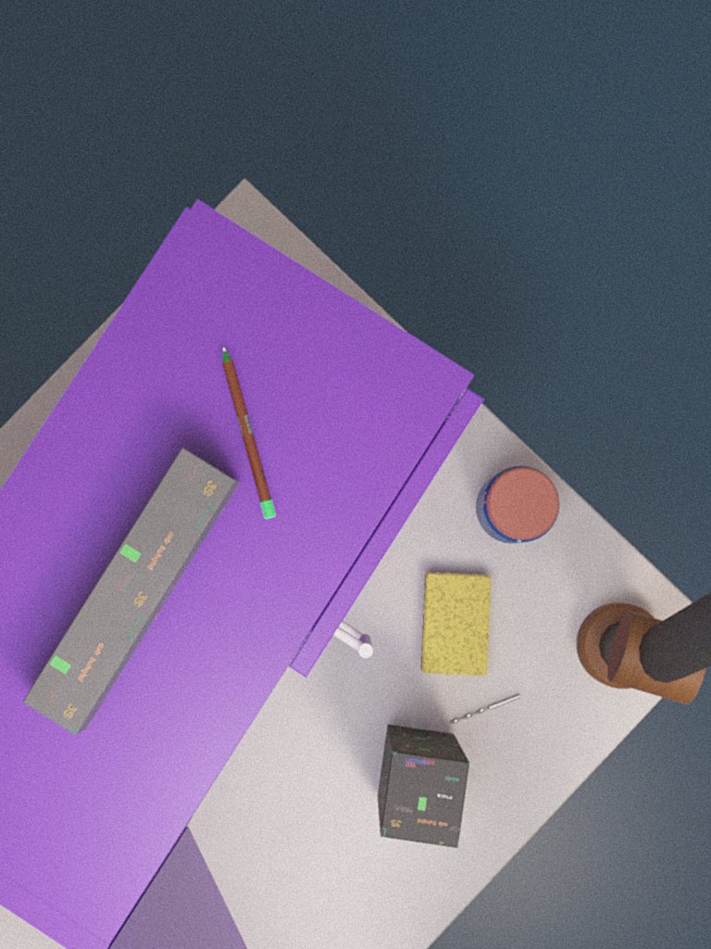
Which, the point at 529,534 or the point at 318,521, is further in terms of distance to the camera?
the point at 529,534

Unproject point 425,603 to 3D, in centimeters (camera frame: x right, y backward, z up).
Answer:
(6.9, -137.2, -12.7)

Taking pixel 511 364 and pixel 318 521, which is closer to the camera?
pixel 318 521

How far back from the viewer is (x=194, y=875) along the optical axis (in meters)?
1.303

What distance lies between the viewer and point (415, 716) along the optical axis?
1.390 metres

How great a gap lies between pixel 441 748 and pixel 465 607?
16.5 cm

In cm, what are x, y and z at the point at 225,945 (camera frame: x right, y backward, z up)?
(-12.0, -128.5, -43.5)

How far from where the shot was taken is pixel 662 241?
7.621 ft

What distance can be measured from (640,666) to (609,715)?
0.747 feet

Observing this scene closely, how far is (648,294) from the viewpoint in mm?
2318

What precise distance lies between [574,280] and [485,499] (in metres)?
1.092

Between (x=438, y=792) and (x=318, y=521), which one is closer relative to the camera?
(x=318, y=521)

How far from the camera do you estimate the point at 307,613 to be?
93.6 centimetres

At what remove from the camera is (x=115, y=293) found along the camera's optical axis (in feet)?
7.611

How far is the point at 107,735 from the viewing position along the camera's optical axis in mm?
931

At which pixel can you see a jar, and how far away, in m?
(517, 505), 1.294 m

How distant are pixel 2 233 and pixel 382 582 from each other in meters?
1.227

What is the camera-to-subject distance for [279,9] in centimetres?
234.9
